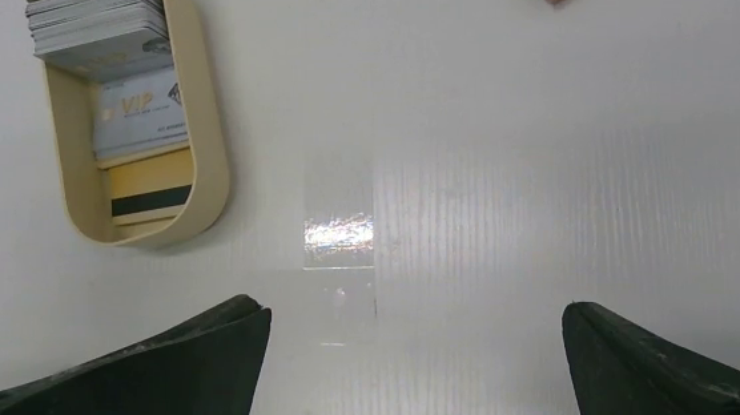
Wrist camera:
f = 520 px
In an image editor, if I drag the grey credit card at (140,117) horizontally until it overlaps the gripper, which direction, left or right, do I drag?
right
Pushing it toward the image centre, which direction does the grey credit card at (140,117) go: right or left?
right
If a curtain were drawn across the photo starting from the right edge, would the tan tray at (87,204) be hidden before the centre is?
no
